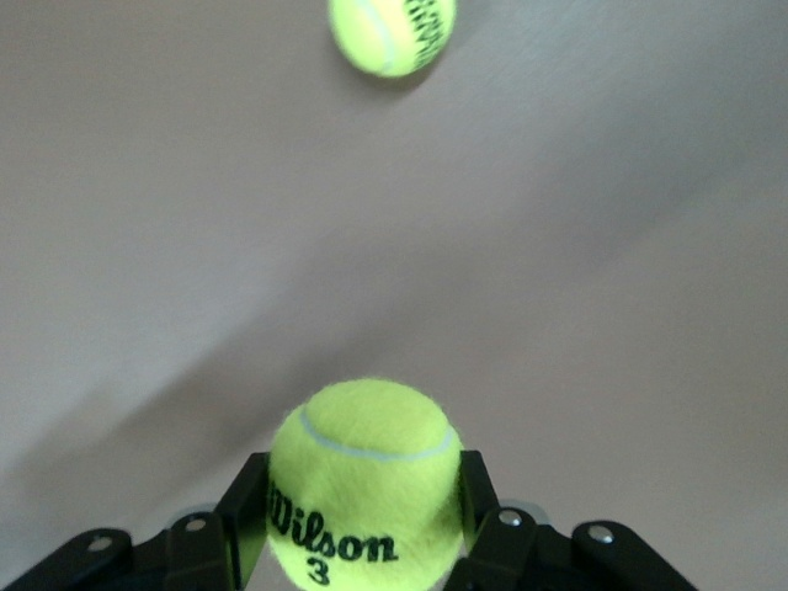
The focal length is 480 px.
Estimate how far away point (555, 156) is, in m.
0.30
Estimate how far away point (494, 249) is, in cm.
32.2
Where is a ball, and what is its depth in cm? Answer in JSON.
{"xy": [365, 511], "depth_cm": 12.0}
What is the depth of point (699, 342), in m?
0.33
